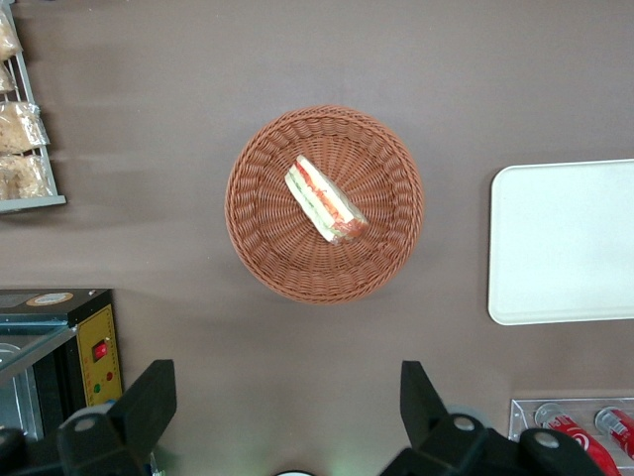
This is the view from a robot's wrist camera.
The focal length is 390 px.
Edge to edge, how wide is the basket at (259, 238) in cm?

29.2 cm

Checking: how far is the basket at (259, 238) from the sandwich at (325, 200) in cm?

15.1 cm

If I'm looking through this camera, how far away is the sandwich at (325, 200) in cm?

51.8 cm

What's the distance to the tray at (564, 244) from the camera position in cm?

63.0 cm

